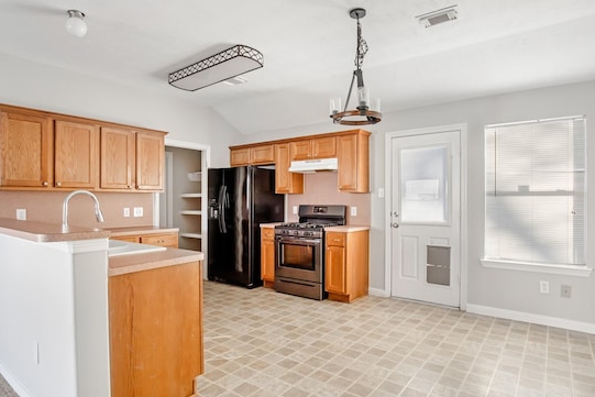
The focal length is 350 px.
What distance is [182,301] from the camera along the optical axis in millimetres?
2204

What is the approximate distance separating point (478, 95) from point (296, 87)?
7.14ft

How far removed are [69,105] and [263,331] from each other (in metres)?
3.37

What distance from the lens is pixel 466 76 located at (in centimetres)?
377

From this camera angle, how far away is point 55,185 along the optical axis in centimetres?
357

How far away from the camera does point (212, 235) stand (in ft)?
18.1

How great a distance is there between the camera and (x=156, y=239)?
425cm

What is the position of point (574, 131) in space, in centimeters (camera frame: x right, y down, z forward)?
(277, -68, 363)

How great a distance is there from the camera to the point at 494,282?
13.1ft

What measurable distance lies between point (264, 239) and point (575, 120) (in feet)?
12.8

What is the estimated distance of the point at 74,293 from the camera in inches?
64.9

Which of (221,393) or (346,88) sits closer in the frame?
(221,393)

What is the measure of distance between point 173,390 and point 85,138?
2.96 metres

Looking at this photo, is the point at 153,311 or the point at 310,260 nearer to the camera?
the point at 153,311

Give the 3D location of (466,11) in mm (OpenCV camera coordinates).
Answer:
(1319, -1463, 2770)

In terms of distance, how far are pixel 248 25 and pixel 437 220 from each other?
310cm

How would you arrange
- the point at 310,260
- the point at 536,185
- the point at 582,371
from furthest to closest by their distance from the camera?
the point at 310,260 > the point at 536,185 > the point at 582,371

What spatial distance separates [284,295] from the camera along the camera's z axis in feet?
15.9

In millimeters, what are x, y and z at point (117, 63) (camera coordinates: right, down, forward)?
(-2006, -1501, 3785)

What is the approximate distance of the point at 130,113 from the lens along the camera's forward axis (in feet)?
15.0

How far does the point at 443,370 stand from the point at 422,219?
2095 millimetres

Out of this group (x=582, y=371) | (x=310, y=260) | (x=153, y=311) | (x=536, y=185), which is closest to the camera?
(x=153, y=311)

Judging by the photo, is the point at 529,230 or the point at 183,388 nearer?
the point at 183,388
